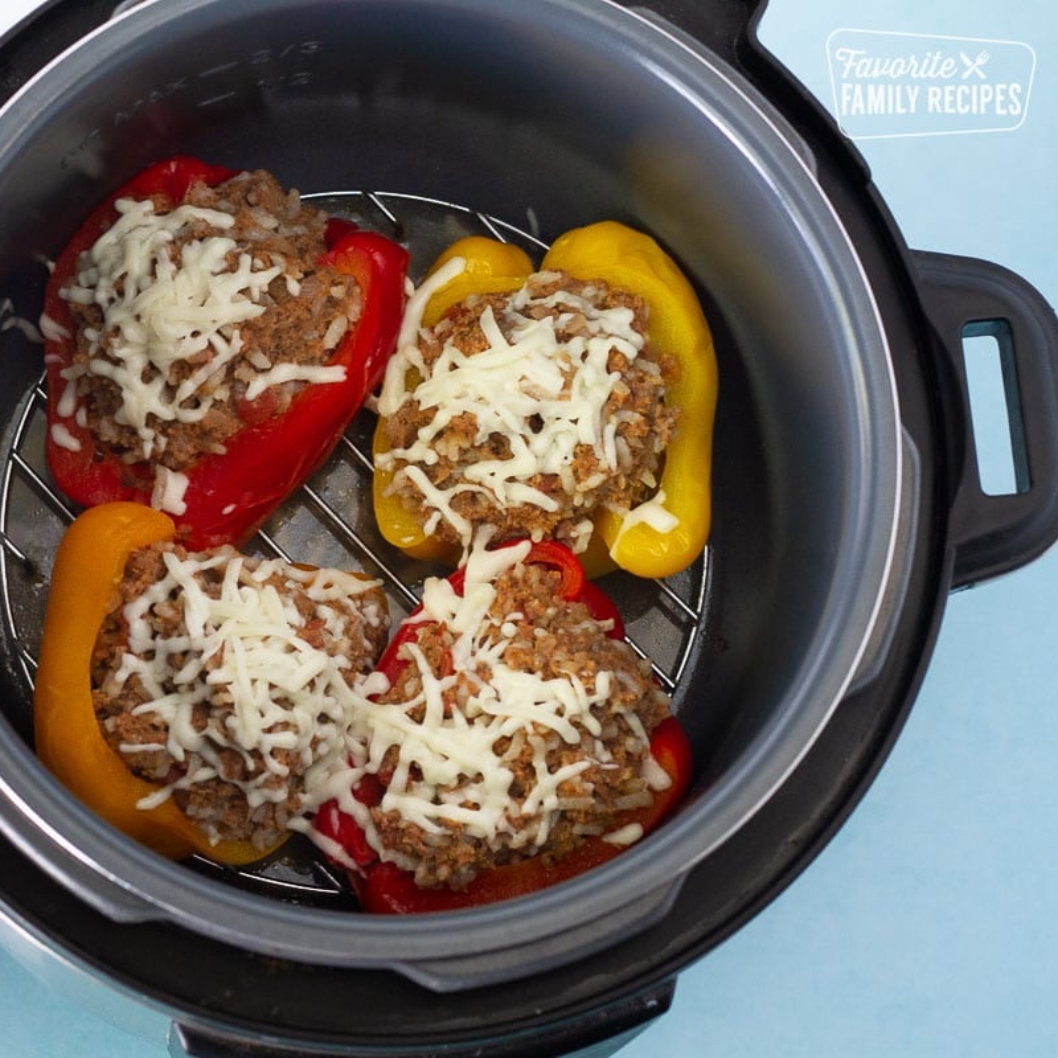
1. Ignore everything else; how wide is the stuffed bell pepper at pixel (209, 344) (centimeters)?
The stuffed bell pepper at pixel (209, 344) is approximately 8.6 centimeters in width.
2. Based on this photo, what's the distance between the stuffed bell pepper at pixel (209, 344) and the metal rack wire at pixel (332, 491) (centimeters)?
As the crow flies, the stuffed bell pepper at pixel (209, 344) to the metal rack wire at pixel (332, 491) is 7.2 centimeters.
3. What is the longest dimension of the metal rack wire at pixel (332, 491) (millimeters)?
From one end to the other, the metal rack wire at pixel (332, 491) is roughly 193 millimeters.
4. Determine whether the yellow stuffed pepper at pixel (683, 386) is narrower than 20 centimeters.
Yes.
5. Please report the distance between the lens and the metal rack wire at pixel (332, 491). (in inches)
The estimated depth of the metal rack wire at pixel (332, 491) from the camera is 24.5 inches.
